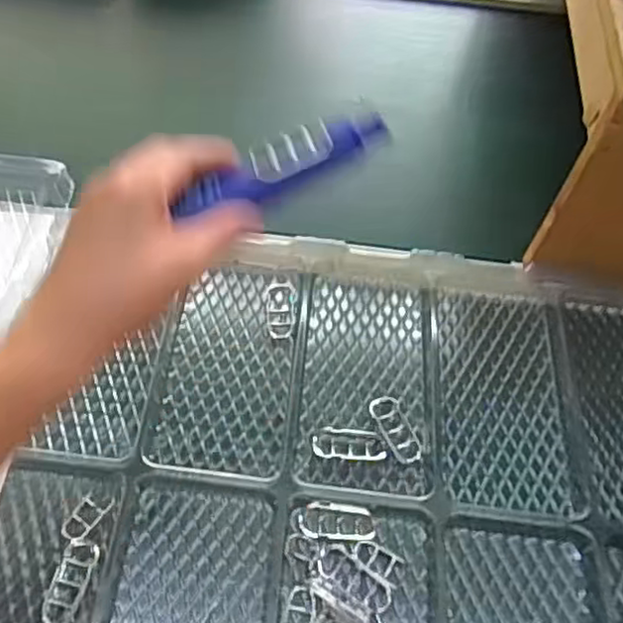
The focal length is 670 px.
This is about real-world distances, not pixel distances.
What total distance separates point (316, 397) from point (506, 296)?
7.68 inches

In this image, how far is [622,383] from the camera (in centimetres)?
54.6

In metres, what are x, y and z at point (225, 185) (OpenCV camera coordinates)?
(-0.051, -0.075, 0.389)

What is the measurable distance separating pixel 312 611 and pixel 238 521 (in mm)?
75

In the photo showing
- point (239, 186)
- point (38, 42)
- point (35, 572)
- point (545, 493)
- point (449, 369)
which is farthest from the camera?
point (38, 42)

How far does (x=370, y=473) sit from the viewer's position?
1.595ft

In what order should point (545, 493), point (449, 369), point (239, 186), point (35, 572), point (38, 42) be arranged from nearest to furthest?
point (239, 186), point (35, 572), point (545, 493), point (449, 369), point (38, 42)

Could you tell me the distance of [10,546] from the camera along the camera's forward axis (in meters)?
0.44

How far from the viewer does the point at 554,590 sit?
0.46 m

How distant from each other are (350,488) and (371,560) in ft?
0.15

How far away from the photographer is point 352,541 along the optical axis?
45.7 centimetres

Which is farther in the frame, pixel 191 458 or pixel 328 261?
pixel 328 261

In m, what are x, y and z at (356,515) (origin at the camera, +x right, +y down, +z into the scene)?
(0.030, 0.139, 0.465)

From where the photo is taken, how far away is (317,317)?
557 millimetres

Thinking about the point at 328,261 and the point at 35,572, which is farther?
the point at 328,261

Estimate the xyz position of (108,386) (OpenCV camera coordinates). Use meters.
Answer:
(-0.156, 0.057, 0.505)

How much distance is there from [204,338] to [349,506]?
0.17 m

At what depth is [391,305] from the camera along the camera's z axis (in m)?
0.57

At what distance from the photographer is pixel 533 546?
470 millimetres

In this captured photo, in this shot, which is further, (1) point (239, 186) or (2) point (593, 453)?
(2) point (593, 453)

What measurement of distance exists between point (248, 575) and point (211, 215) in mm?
237

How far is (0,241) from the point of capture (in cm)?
56.5

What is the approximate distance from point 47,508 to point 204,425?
0.396 ft
